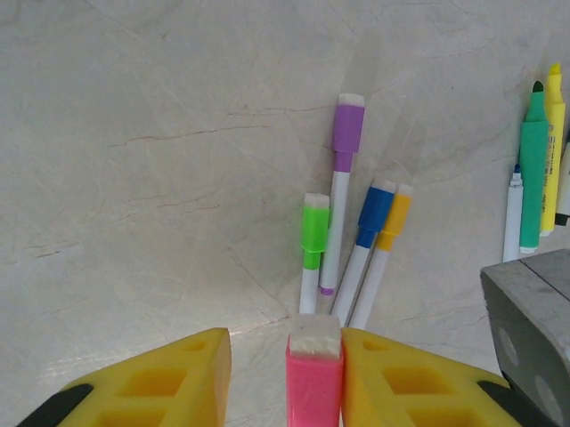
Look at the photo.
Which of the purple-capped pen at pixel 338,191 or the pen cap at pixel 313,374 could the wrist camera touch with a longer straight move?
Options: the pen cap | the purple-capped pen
the purple-capped pen
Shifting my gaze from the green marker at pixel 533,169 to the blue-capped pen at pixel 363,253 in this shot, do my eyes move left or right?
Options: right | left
left
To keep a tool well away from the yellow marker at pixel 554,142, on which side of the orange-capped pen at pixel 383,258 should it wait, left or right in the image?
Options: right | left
left
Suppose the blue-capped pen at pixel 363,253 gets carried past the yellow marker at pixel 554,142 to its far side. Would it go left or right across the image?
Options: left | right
right
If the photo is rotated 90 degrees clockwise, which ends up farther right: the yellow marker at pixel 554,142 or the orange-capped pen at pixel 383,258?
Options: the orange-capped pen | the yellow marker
the yellow marker
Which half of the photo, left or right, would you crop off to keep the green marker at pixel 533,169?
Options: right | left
left
